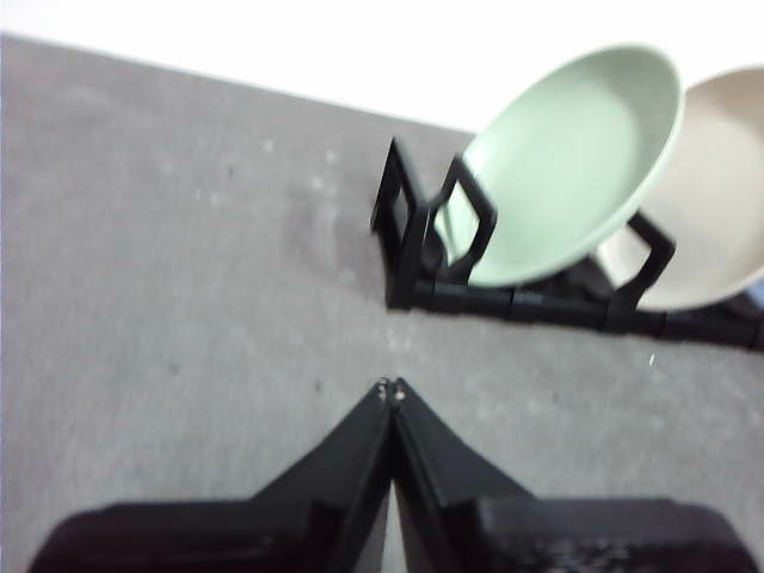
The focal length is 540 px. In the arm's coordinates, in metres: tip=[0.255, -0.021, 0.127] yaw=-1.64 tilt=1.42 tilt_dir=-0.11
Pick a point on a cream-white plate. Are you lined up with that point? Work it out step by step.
Cream-white plate: pixel (715, 202)
Spot straight below the gripper: below the image
Gap right in the image ≈ 0.254 m
Gap up in the image ≈ 0.286 m
Image right, in the arm's axes = (cos(yaw), sin(yaw)) = (cos(-1.64), sin(-1.64)) = (-0.069, -0.998)
Image up, in the arm's axes = (-sin(yaw), cos(yaw)) = (0.998, -0.069)
Move = gap right * image right + gap up * image up = 0.254 * (-0.069, -0.998) + 0.286 * (0.998, -0.069) = (0.268, -0.273) m
New position = tip + move = (0.255, -0.021) + (0.268, -0.273) = (0.523, -0.294) m
Length of the move = sqrt(0.268^2 + (-0.273)^2) = 0.383 m
Lined up (within 0.02 m)? 0.383 >= 0.02, so no
